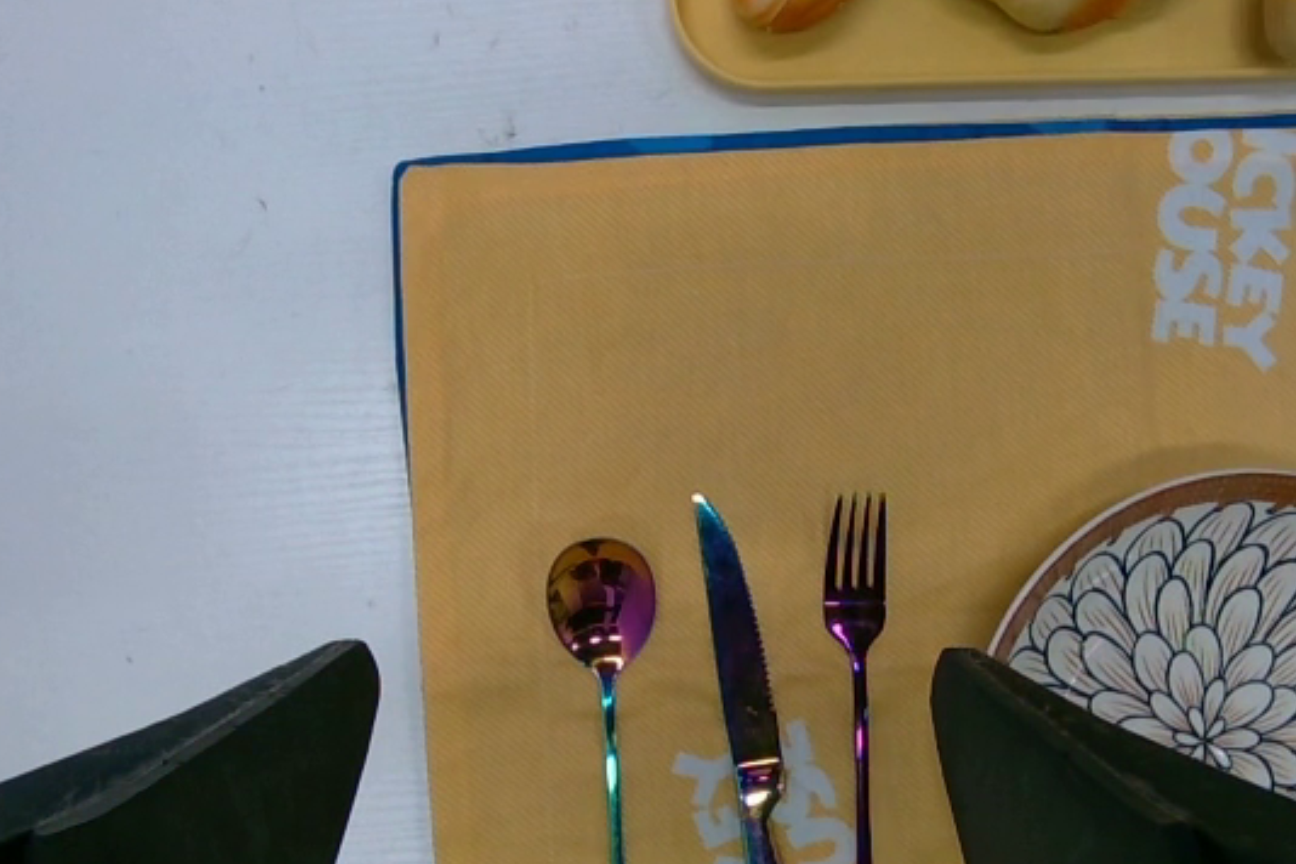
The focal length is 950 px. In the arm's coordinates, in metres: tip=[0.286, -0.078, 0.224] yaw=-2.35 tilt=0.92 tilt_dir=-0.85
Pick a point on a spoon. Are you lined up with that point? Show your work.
Spoon: pixel (598, 578)
Spot straight below the gripper: (628, 619)
Error right in the picture: about -0.011 m
Error up in the picture: about 0.015 m
Picture right, in the arm's axes = (cos(yaw), sin(yaw)) = (cos(-2.35), sin(-2.35)) = (-0.703, -0.711)
Picture up, in the arm's axes = (-sin(yaw), cos(yaw)) = (0.711, -0.703)
Move = error right * picture right + error up * picture up = -0.011 * (-0.703, -0.711) + 0.015 * (0.711, -0.703) = (0.018, -0.003) m
Goal = tip + move = (0.286, -0.078) + (0.018, -0.003) = (0.304, -0.081) m
Distance to move = sqrt(0.018^2 + (-0.003)^2) = 0.018 m
Lined up (within 0.02 m)? 0.018 < 0.02, so yes
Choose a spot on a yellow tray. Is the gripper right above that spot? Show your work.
Yellow tray: pixel (918, 30)
Spot straight below the gripper: (628, 619)
Error right in the picture: about 0.109 m
Error up in the picture: about 0.226 m
Picture right, in the arm's axes = (cos(yaw), sin(yaw)) = (cos(-2.35), sin(-2.35)) = (-0.703, -0.711)
Picture up, in the arm's axes = (-sin(yaw), cos(yaw)) = (0.711, -0.703)
Move = error right * picture right + error up * picture up = 0.109 * (-0.703, -0.711) + 0.226 * (0.711, -0.703) = (0.084, -0.236) m
Goal = tip + move = (0.286, -0.078) + (0.084, -0.236) = (0.370, -0.314) m
Distance to move = sqrt(0.084^2 + (-0.236)^2) = 0.251 m
Lined up (within 0.02 m)? 0.251 >= 0.02, so no
